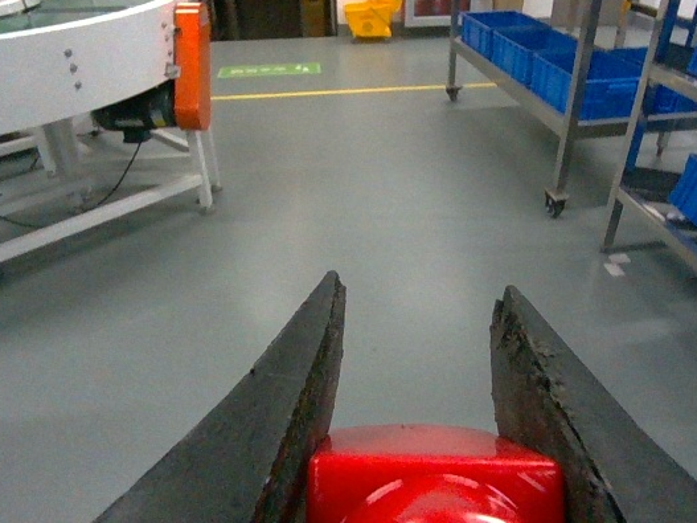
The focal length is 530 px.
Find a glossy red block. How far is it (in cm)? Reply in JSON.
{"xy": [434, 479], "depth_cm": 6.4}
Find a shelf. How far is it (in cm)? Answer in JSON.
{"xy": [581, 57], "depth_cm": 178.8}
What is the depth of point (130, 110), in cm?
178.3
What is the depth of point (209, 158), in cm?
220.3
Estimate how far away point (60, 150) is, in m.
2.022
